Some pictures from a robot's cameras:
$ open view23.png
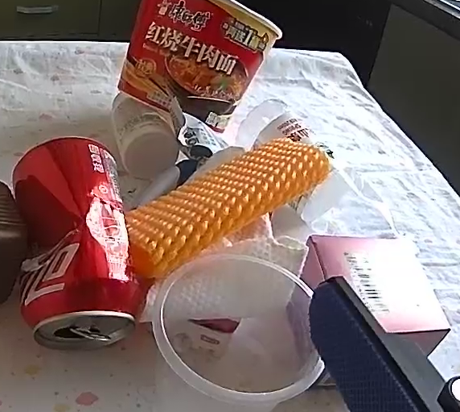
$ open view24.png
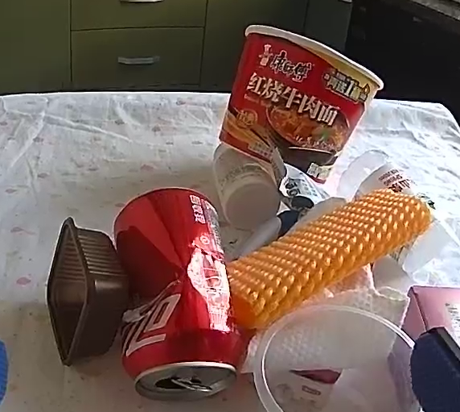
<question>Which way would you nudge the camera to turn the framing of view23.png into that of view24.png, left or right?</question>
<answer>Left</answer>
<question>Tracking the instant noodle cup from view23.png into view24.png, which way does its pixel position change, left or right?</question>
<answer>Right</answer>
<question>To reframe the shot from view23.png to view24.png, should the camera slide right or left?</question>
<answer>Left</answer>
